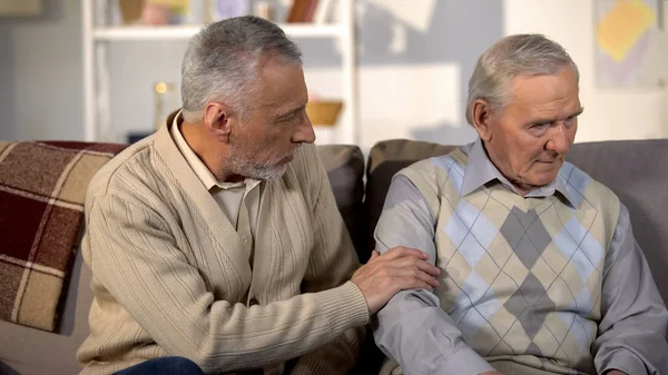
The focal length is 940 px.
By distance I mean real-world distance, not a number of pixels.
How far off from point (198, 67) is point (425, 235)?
56cm

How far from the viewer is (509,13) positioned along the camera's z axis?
13.7ft

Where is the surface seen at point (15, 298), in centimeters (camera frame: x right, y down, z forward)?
(-72, 25, 212)

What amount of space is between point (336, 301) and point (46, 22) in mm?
3029

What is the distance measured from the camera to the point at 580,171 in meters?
2.03

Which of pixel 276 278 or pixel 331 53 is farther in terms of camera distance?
pixel 331 53

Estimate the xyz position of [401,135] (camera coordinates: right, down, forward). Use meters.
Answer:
(0.30, -0.24, 4.23)

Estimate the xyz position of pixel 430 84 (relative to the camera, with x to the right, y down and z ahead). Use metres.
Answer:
(0.43, -0.47, 4.21)

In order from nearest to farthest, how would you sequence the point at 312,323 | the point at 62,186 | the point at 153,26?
the point at 312,323, the point at 62,186, the point at 153,26

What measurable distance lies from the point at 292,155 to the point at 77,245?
62 centimetres

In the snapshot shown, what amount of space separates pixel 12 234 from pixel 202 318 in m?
0.67

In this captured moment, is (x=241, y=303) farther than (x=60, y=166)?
No

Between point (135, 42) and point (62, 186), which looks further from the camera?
point (135, 42)

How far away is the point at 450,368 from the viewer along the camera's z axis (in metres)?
1.65

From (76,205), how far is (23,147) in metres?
0.22

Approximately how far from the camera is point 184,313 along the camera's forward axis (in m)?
1.70

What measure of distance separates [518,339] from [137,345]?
752 millimetres

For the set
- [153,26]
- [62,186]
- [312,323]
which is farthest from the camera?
[153,26]

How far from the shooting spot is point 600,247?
6.33 ft

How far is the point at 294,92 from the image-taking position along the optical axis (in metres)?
1.81

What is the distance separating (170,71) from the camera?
4270mm

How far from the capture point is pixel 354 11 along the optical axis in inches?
150

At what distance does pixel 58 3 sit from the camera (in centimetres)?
432
